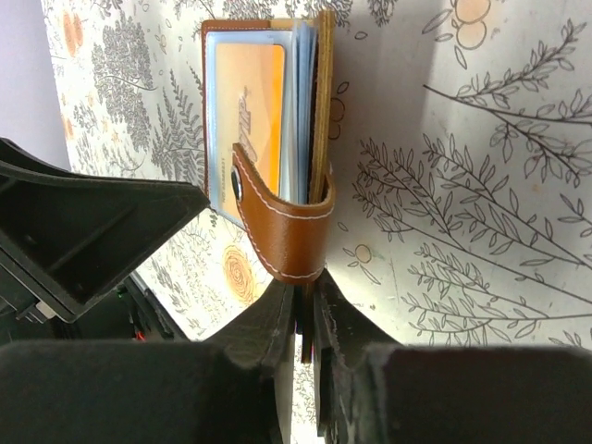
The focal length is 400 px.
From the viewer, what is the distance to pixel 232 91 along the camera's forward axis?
0.624 feet

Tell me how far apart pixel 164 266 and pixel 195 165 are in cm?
13.6

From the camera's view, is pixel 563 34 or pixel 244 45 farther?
pixel 244 45

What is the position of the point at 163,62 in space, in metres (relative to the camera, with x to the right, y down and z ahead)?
(-0.088, -0.106, 0.269)

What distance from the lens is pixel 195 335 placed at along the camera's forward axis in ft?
1.128

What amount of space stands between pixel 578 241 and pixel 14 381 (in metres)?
0.119

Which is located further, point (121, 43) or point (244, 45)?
point (121, 43)

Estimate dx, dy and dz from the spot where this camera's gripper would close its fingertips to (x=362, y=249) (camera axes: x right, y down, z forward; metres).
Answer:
(0.024, -0.009, 0.015)

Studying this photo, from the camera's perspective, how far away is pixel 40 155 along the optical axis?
1.974 feet

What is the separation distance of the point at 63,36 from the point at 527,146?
513mm

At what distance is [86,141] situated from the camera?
48.1 centimetres

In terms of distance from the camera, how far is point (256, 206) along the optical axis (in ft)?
0.368

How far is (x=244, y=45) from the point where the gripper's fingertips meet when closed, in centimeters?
10.4

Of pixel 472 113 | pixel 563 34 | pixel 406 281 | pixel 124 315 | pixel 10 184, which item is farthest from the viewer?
pixel 124 315

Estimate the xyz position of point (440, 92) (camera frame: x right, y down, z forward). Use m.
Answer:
(0.045, -0.040, 0.122)

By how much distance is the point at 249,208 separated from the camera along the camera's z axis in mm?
117

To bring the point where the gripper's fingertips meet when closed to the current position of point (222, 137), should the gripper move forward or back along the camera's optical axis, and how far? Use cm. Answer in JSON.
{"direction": "forward", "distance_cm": 5.8}

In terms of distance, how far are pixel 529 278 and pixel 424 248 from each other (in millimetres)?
36

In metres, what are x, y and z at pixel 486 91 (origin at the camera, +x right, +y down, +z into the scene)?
(0.054, -0.037, 0.111)

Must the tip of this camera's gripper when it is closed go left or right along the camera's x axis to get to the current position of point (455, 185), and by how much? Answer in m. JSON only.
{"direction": "right", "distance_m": 0.047}

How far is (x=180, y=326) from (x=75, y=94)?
1.017 feet

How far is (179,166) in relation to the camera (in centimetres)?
28.7

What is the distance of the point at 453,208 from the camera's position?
0.418 feet

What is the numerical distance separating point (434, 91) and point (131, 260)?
15.8cm

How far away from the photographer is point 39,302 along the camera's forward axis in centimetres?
18.3

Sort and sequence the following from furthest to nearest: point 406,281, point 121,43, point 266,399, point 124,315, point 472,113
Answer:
point 124,315 > point 121,43 > point 406,281 > point 472,113 > point 266,399

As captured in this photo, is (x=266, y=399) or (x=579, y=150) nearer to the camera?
(x=266, y=399)
